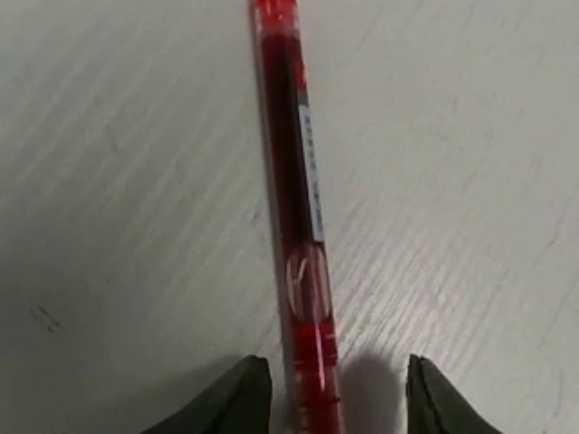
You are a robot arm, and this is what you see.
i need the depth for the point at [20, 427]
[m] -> 0.146 metres.
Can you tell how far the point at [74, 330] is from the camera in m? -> 0.151 metres.
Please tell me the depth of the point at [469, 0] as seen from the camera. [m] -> 0.176 metres.
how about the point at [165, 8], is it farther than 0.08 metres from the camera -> Yes.
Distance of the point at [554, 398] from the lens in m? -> 0.160 metres.
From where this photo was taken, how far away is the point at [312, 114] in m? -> 0.166 metres.
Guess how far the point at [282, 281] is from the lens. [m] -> 0.158 metres.
